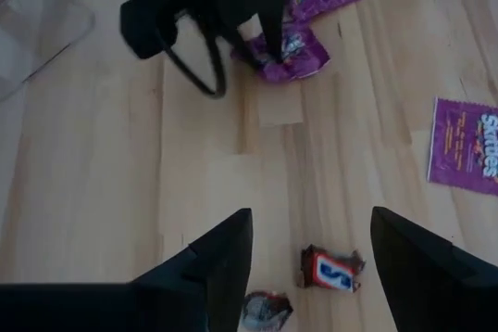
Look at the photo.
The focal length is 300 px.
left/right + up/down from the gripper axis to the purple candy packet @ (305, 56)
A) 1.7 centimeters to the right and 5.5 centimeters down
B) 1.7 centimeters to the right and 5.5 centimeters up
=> B)
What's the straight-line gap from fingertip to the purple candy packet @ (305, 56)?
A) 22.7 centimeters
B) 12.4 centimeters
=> A)
